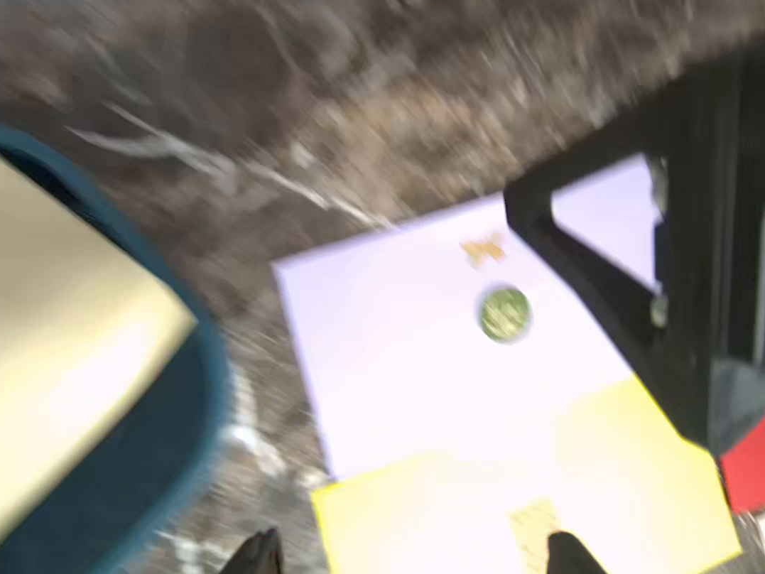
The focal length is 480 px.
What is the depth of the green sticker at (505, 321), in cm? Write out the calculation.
Real size ≈ 2.9 cm
Edges: (505, 287), (505, 342)
Apparent size = 342 - 287 = 55 px
Depth = focal length · real size / apparent size = 480 · 2.9 / 55 = 25.3 cm
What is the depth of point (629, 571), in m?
0.264
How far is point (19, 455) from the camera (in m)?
0.217
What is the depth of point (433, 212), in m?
0.264
